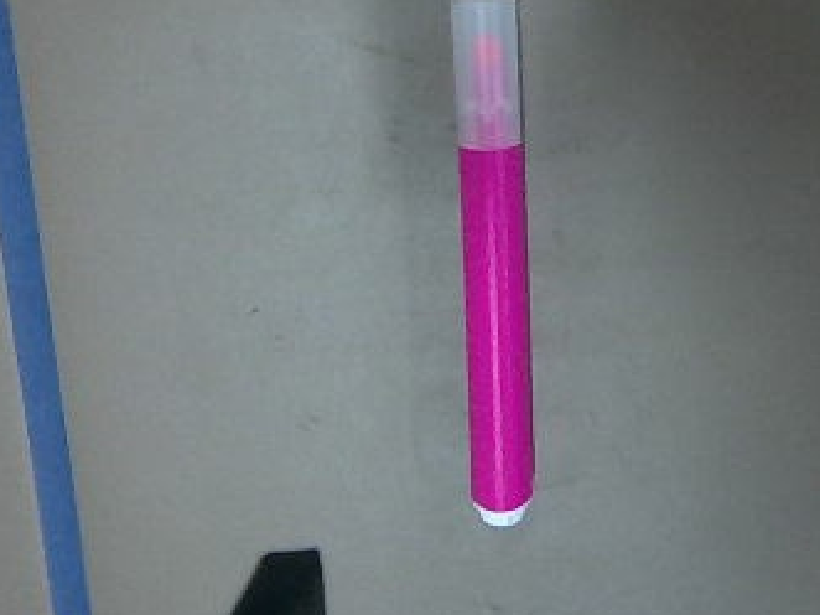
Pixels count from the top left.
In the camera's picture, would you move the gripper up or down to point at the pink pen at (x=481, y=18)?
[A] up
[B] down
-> A
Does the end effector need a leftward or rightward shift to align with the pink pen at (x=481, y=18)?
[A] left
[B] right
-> A
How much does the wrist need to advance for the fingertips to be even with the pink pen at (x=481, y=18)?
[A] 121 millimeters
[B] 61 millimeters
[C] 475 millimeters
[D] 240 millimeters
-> A
